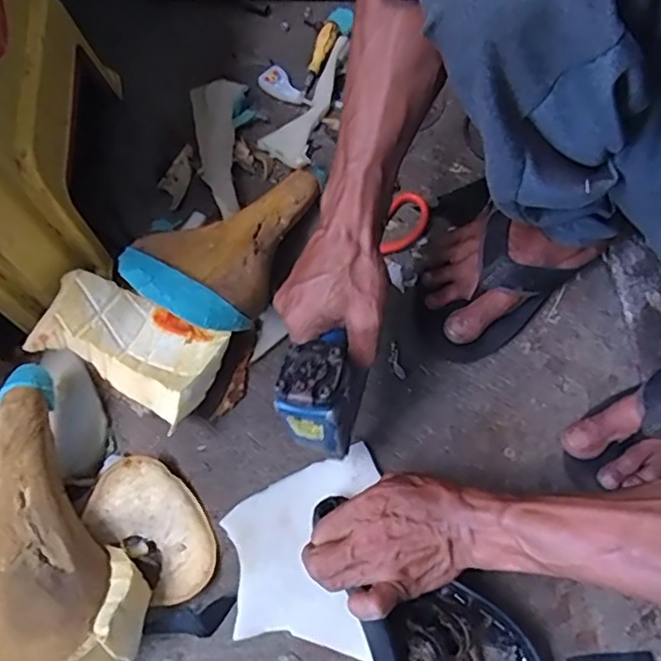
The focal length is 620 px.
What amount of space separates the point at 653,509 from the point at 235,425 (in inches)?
14.13

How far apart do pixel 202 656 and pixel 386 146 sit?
1.411 ft

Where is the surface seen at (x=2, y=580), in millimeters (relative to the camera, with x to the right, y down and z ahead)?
(-249, 189, 468)

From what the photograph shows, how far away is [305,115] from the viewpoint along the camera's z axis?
72.9 centimetres

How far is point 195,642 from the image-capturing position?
1.682ft

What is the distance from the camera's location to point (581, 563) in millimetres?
398

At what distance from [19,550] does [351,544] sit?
0.26 m

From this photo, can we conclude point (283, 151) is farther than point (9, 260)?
Yes

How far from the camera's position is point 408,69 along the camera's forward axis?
432mm

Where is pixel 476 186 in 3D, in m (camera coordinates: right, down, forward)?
(0.165, -0.163, 0.699)

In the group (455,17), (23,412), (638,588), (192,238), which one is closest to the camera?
(455,17)

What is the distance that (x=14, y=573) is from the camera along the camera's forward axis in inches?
18.57

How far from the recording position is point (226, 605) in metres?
0.52

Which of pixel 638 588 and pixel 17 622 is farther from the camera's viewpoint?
pixel 17 622

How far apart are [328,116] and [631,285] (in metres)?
0.39

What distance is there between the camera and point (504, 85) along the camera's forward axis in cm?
32.4

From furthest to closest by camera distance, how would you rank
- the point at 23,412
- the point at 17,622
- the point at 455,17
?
1. the point at 23,412
2. the point at 17,622
3. the point at 455,17

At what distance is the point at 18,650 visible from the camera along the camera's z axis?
448 millimetres

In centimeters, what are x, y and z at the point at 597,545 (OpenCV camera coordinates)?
(16.8, 13.5, 38.8)

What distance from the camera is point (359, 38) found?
1.429 ft

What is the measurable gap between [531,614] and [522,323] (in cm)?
26.5

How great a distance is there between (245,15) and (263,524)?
662 mm

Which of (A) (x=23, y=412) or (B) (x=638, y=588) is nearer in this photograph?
(B) (x=638, y=588)
